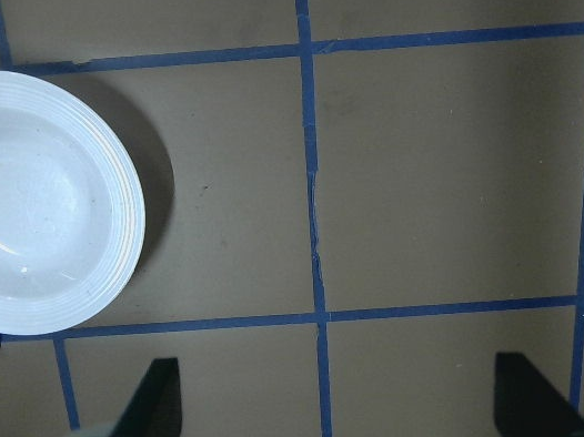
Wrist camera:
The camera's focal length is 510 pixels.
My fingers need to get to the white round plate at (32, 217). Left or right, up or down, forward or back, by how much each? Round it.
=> Reaching the white round plate means the fingers travel 24 centimeters left, 0 centimeters up and 28 centimeters forward.
